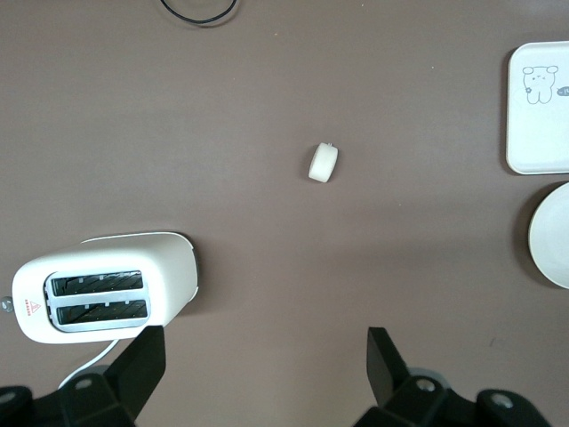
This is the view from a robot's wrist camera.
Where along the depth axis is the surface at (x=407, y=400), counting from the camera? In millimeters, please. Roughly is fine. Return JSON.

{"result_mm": 98}

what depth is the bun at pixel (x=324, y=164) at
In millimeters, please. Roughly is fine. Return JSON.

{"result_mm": 581}

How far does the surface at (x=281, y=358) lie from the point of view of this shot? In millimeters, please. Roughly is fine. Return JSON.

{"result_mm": 649}

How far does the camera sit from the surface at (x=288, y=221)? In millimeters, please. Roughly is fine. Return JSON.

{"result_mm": 625}

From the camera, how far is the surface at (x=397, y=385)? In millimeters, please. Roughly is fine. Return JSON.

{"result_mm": 113}

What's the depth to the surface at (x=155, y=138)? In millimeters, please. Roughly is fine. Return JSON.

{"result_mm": 612}

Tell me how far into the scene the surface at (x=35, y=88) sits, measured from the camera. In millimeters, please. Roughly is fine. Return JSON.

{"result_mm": 606}

